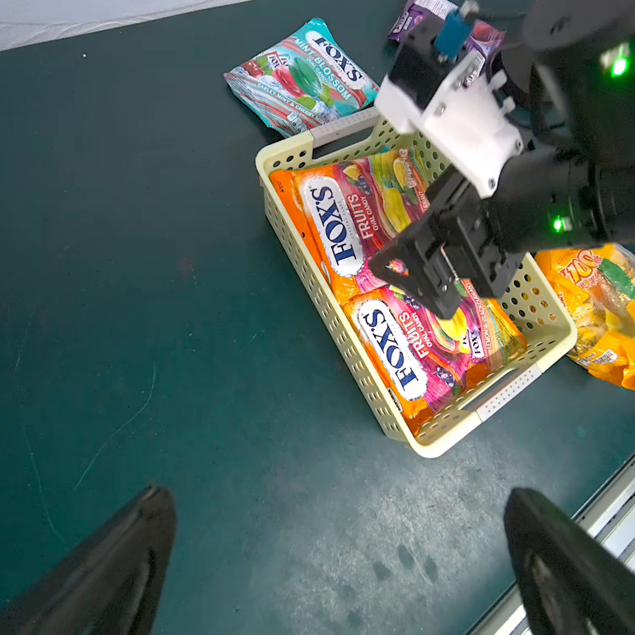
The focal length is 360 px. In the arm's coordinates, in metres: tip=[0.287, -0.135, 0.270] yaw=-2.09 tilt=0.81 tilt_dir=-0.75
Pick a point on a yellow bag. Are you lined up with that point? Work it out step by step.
Yellow bag: at (619, 305)
Spot straight below the gripper: (278, 454)
Error right in the picture ≈ 0.373 m
Error up in the picture ≈ 0.143 m
Picture right, in the arm's axes = (cos(yaw), sin(yaw)) = (cos(-2.09), sin(-2.09)) = (-0.496, -0.868)
Picture up, in the arm's axes = (-sin(yaw), cos(yaw)) = (0.868, -0.496)
Move = error right × picture right + error up × picture up = 0.373 × (-0.496, -0.868) + 0.143 × (0.868, -0.496) = (-0.061, -0.395) m
Target = tip + move = (0.287, -0.135) + (-0.061, -0.395) = (0.226, -0.530) m
Length of the move = √((-0.061)² + (-0.395)²) = 0.400 m
Lined up (within 0.02 m)? 0.400 ≥ 0.02, so no
